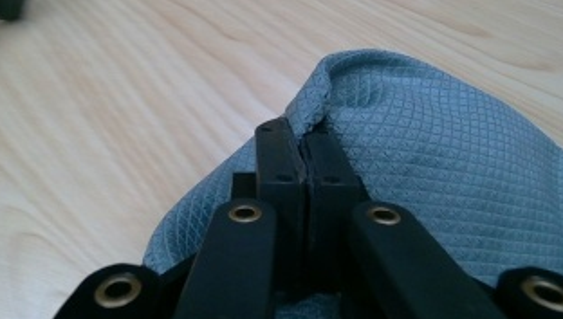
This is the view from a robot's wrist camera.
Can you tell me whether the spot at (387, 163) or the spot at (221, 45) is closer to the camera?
the spot at (387, 163)
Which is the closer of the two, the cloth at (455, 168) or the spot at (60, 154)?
the cloth at (455, 168)
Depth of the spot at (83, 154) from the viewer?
16.4 cm
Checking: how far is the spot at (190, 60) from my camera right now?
19.4 cm
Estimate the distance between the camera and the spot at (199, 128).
17.1 cm
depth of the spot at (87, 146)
16.6 cm
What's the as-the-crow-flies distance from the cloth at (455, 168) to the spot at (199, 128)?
10.7 cm
